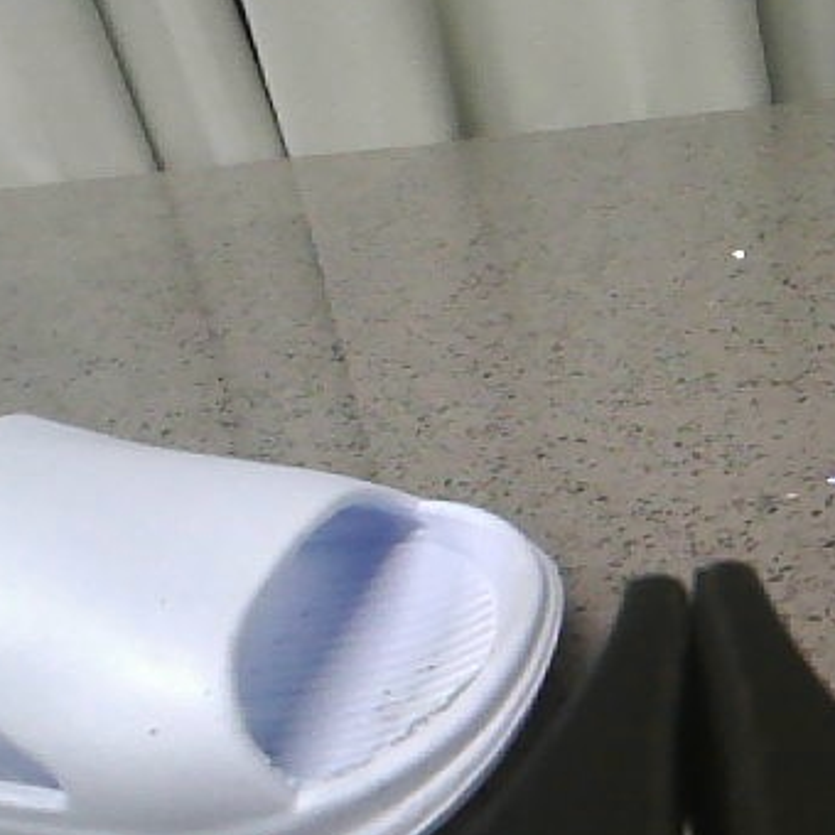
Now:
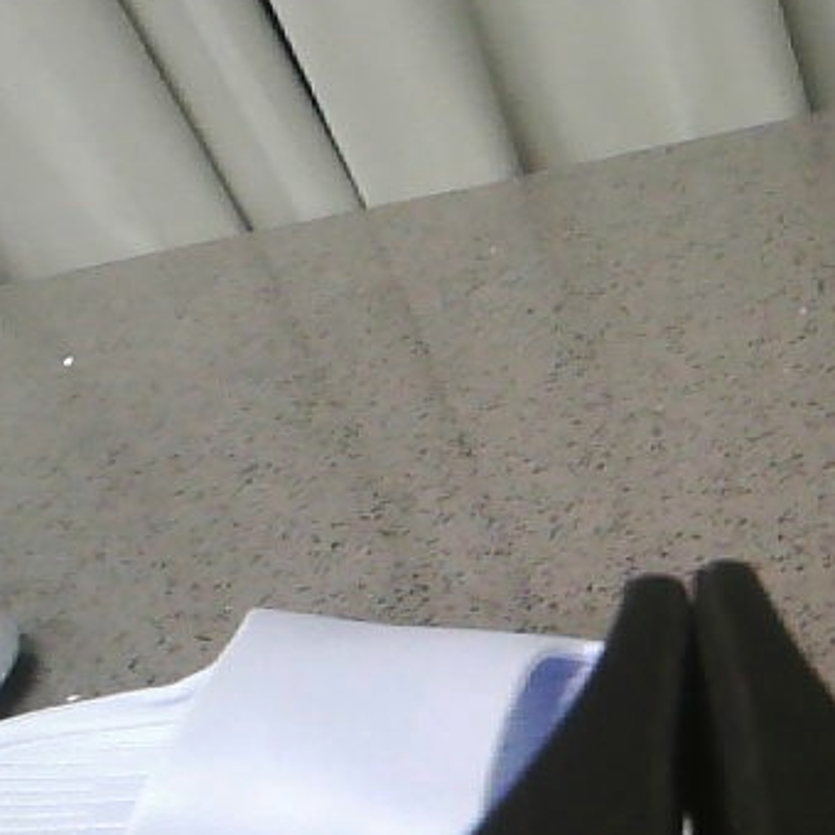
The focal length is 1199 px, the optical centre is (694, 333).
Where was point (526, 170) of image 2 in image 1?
[466, 136]
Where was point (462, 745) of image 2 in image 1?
[234, 564]
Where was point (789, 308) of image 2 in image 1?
[723, 252]
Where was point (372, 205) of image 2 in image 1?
[295, 155]
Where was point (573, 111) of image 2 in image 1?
[524, 80]
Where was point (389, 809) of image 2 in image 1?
[119, 618]
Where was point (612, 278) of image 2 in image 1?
[537, 222]
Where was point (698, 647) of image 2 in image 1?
on the gripper
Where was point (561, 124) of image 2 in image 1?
[509, 92]
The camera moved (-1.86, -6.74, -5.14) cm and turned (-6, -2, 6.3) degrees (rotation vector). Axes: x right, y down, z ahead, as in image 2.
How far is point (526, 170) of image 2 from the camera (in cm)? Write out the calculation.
Same point in image 1: (466, 136)
Lens distortion: small
Without the rotation = (466, 136) rotated by (6, 2, -6.3) degrees = (477, 31)
Shift in y = 31 − 170 = -139 px
Pixels from centre = 31 − 333 = -302 px
Depth = (focal length × move down − pixels from centre × move ahead) / shift = (1199 × (-6.74) − (-302) × (-5.14)) / (-139) = (-8081.26 − 1552.28) / (-139) = -9633.54 / (-139) = 69.3 cm
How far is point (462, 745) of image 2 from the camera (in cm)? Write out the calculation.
Same point in image 1: (234, 564)
Lens distortion: small
Without the rotation = (234, 564) rotated by (6, 2, -6.3) degrees = (309, 479)
Shift in y = 479 − 745 = -266 px
Pixels from centre = 479 − 333 = 146 px
Depth = (focal length × move down − pixels from centre × move ahead) / shift = (1199 × (-6.74) − 146 × (-5.14)) / (-266) = (-8081.26 − (-750.44)) / (-266) = -7330.82 / (-266) = 27.6 cm
